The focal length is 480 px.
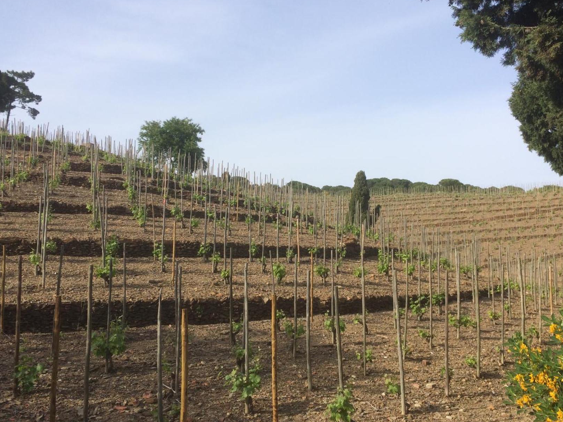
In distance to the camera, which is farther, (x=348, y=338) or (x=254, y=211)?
(x=254, y=211)

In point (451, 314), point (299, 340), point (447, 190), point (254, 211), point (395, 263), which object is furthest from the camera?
point (447, 190)

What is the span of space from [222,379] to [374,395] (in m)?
1.94

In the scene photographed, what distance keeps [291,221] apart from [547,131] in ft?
28.2

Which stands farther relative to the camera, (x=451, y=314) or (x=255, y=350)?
(x=451, y=314)

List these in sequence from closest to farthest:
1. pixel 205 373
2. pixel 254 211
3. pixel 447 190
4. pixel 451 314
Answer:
1. pixel 205 373
2. pixel 451 314
3. pixel 254 211
4. pixel 447 190

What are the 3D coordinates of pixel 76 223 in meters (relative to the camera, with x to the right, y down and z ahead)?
(-5.84, 0.34, 14.15)

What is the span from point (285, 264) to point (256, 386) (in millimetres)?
8179

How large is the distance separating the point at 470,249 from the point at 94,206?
13332mm

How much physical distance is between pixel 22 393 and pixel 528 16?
1001 cm

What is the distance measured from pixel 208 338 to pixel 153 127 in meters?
29.5

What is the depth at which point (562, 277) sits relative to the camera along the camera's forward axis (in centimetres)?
1648

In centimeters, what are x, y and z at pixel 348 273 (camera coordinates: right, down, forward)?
(185, 173, 1329)

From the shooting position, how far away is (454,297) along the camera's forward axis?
39.4ft

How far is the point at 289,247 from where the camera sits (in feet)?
43.1

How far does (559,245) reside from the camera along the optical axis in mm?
22374

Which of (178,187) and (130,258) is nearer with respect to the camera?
(130,258)

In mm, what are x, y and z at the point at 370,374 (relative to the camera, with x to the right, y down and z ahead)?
(1231, 2261, 6670)

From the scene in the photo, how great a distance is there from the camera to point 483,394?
612 centimetres

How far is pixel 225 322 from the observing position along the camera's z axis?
9599 mm

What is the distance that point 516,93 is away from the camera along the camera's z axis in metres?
11.0

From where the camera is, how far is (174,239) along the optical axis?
10.7m

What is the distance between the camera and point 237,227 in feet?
54.9
